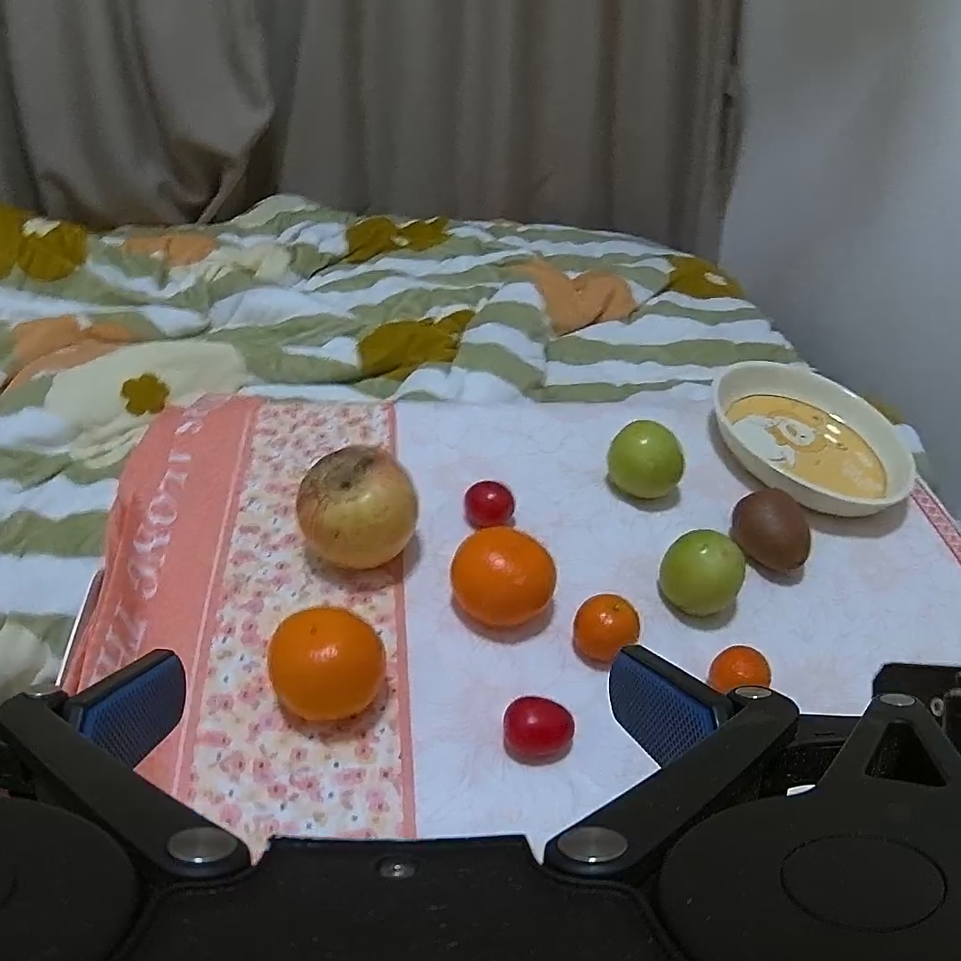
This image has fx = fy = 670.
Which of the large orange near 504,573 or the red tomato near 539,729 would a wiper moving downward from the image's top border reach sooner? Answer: The large orange.
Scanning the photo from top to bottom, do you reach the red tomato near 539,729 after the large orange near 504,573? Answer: Yes.
